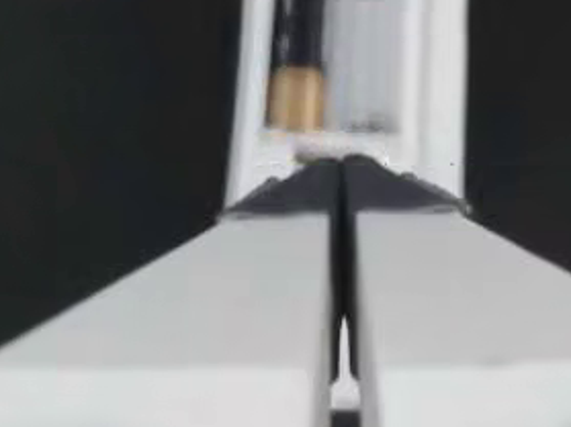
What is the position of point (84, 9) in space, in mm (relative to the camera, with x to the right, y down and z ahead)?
(-52, -53, 341)

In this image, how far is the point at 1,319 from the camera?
316mm

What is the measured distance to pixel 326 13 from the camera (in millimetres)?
310

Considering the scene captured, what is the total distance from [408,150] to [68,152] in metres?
0.091

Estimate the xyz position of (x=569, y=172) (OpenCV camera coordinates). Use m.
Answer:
(0.070, -0.010, 0.320)

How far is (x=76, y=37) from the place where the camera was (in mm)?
338

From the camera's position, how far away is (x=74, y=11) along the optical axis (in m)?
0.340

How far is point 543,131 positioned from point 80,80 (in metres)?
0.118

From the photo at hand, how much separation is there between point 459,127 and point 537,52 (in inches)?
1.49

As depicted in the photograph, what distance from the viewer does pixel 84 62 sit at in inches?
13.22

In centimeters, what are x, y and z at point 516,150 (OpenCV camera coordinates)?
(5.7, -1.6, 32.2)

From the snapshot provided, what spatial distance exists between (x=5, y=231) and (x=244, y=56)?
0.237 ft

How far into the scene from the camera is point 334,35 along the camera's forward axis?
0.310 metres

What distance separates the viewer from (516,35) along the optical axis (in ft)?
1.088

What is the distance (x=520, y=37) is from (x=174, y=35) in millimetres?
89

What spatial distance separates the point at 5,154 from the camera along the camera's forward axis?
329 mm

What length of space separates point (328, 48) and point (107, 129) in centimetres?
6.2

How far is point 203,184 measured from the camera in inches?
12.75
